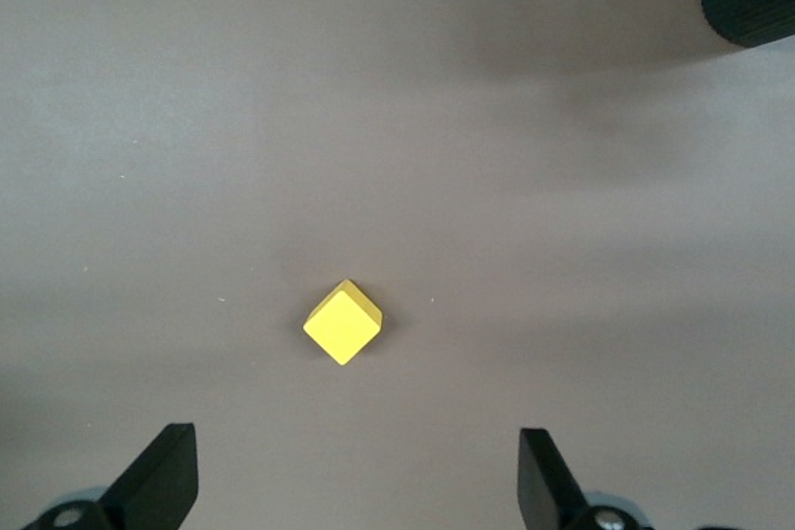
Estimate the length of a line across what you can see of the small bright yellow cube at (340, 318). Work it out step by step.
Actual size ~ 5.0 cm
Edges: (323, 301), (365, 343)
Size in the image = sqrt((365 - 323)**2 + (343 - 301)**2) = 59 px
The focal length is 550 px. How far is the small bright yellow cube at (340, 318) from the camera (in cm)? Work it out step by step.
Depth = focal length * actual size / size in the image = 550 * 5.0 / 59 = 46.6 cm
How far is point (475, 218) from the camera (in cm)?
50.8
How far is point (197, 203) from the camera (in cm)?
50.7
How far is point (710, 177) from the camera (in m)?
0.50
